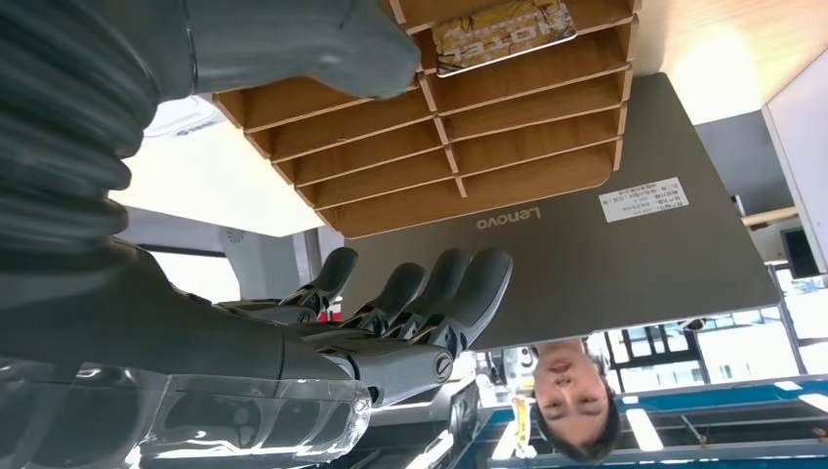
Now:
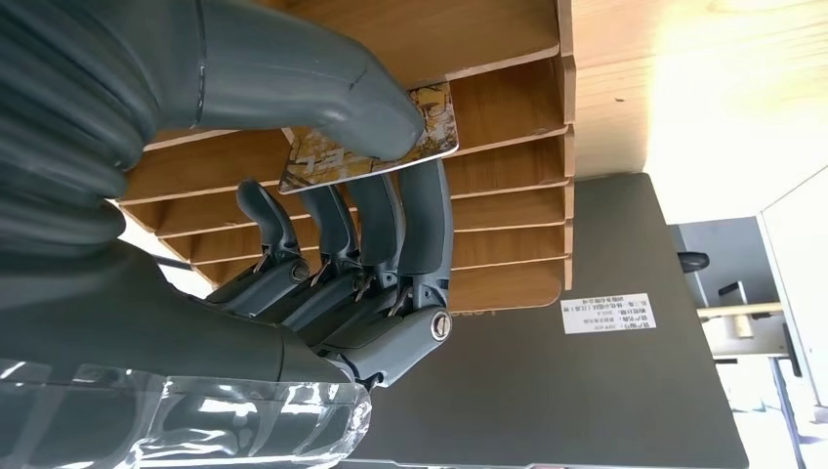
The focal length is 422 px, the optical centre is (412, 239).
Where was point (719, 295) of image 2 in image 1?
hidden
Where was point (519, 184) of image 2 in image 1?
[588, 71]
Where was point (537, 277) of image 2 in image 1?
[589, 163]
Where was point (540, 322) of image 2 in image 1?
[585, 213]
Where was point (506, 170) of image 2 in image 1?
[575, 61]
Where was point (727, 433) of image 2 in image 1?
[755, 279]
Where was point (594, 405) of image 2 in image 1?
[639, 276]
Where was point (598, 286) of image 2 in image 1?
[633, 177]
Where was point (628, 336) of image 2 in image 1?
[663, 216]
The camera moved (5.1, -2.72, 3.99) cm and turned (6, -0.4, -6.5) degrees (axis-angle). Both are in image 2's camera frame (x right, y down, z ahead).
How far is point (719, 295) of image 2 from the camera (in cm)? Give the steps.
Match in image 1: hidden, so can't triangulate
Estimated depth ≈ 218.3 cm
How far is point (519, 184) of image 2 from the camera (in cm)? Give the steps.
Match in image 1: (588, 71)
Lens distortion: small
Without the rotation = (588, 71) rotated by (-6, 0.4, 6.5) degrees = (601, 140)
Disparity in x = 601 - 519 = 82 px
Pixels from centre = 601 - 412 = 189 px
Depth = (focal length · move right - pixels from centre · move ahead) / disparity = (422 · 5.1 - 189 · 3.99) / 82 = (2152.2 - 754.11) / 82 = 1398.09 / 82 = 17.0 cm
